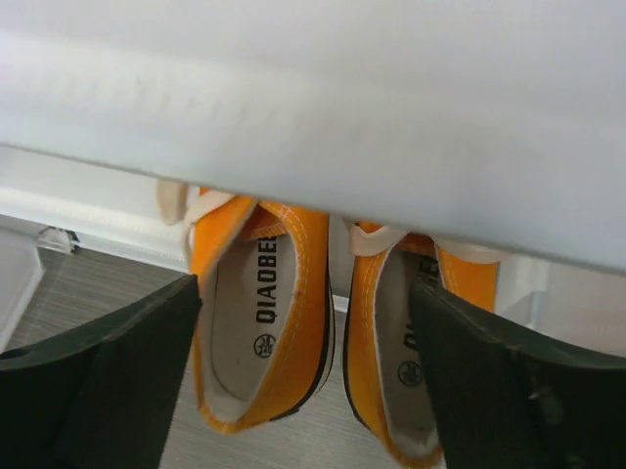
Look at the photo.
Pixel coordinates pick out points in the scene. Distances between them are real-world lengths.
[INFO] direct distance pixel (145, 218)–pixel (201, 207): 66 millimeters
[INFO] how much farther pixel (145, 218) is than pixel (519, 362): 161 millimeters
[INFO] camera range gap pixel (356, 440) over pixel (239, 273): 142 millimeters
[INFO] pixel (347, 288) observed depth: 201 millimeters
[INFO] depth of pixel (353, 303): 161 millimeters
[INFO] 3D distance between pixel (239, 273) and pixel (519, 362): 139 millimeters
[INFO] pixel (201, 207) depth (from camera): 185 millimeters
